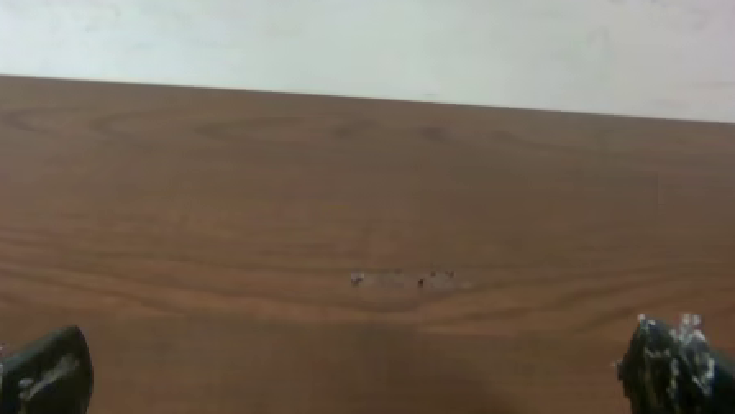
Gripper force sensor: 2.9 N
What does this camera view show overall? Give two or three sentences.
A brown surface with a wood grain pattern fills most of the view, with a whitish area along the top. Near the middle of the brown surface is a small patch of pale and dark specks. Two dark gripper fingertips with whitish marks poke in at the bottom corners.
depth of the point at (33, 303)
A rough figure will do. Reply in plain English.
As far as I can tell, the point at (33, 303) is 12 inches from the camera.
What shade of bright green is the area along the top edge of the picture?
It's whitish, not green.
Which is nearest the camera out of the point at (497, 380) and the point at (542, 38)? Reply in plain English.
Looking at the point at (497, 380) and the point at (542, 38), what sits nearer the lens is the point at (497, 380).
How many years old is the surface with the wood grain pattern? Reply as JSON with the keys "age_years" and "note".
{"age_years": null, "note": "The photo can't show how old the surface is."}
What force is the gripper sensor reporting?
The gripper sensor is reporting a force of 2.9 N.
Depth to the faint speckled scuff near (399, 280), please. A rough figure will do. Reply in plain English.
In this image, the depth of the faint speckled scuff near (399, 280) is roughly 14 inches.
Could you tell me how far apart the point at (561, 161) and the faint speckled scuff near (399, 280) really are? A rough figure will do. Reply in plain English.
The segment joining the point at (561, 161) and the faint speckled scuff near (399, 280) has a length of 10 inches.
